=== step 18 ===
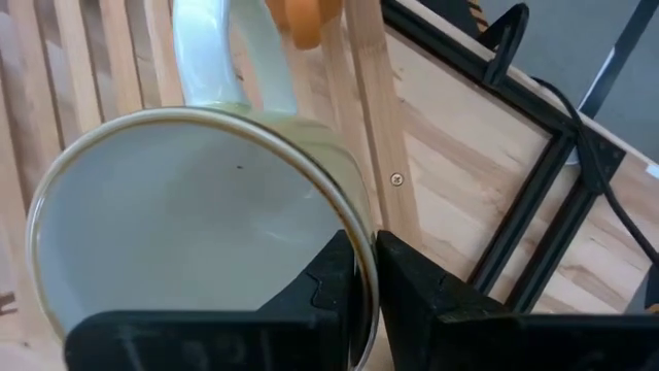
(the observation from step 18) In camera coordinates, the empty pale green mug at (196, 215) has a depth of 12.6 cm.
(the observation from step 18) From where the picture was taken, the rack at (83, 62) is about 21.6 cm away.
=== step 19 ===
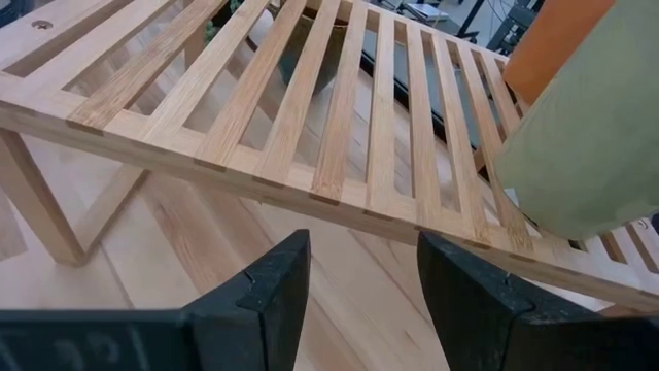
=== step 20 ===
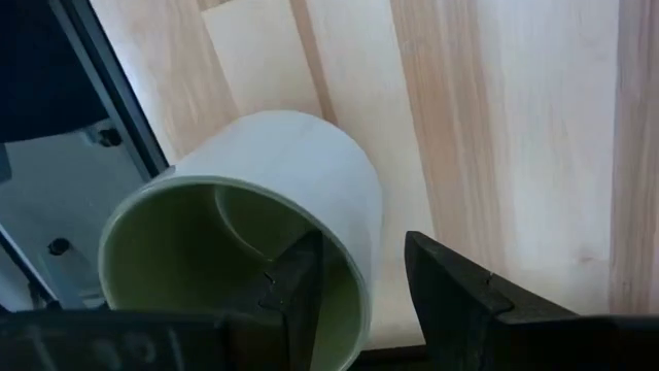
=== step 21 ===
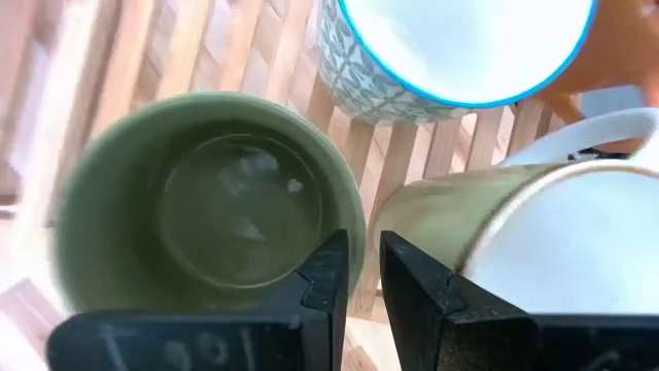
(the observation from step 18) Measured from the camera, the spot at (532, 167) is 40.4 cm away.
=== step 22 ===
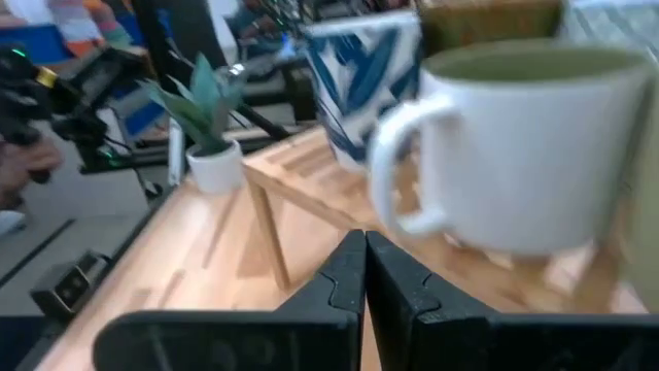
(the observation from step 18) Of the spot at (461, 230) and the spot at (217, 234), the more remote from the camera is the spot at (461, 230).
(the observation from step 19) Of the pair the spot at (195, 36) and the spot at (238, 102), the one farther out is the spot at (195, 36).
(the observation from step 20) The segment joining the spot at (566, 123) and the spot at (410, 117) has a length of 7.2 cm.
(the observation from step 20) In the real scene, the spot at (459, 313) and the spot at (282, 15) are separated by 14.6 cm, point to point.
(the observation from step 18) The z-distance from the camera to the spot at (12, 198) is 37.3 cm.
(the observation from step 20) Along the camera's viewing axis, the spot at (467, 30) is 14.6 cm out.
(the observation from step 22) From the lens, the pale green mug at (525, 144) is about 13.6 cm away.
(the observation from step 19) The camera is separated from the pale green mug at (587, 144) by 16.3 cm.
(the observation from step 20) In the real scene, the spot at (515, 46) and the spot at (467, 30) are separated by 2.2 cm, point to point.
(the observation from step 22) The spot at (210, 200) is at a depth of 66.9 cm.
